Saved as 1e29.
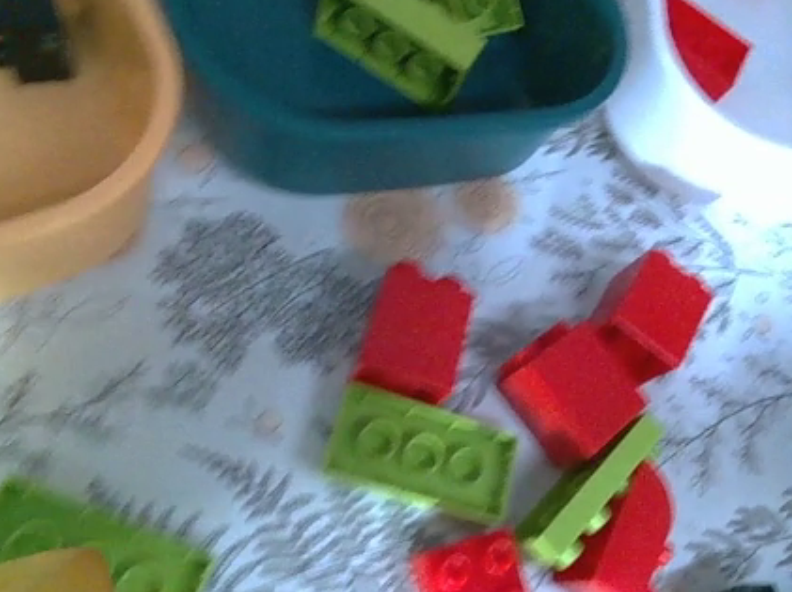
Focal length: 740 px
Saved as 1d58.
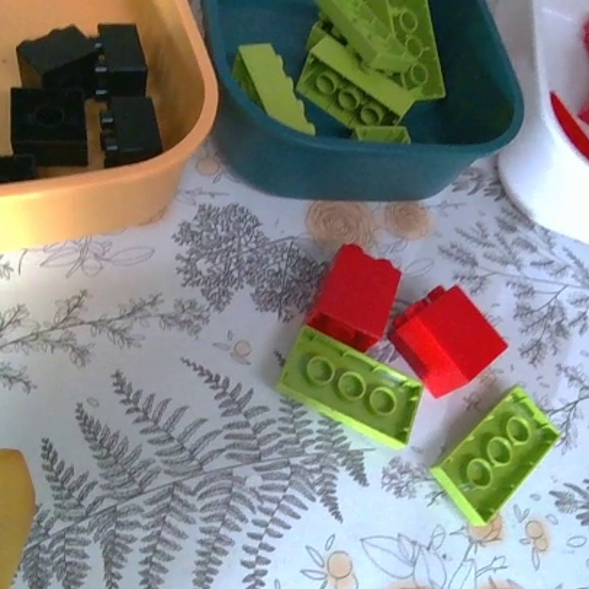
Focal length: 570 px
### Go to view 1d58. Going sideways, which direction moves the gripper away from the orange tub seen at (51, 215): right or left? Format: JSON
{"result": "right"}

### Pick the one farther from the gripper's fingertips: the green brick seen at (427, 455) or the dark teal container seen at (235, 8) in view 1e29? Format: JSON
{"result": "dark teal container"}

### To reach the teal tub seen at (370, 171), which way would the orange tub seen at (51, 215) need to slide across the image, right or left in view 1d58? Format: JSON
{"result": "right"}

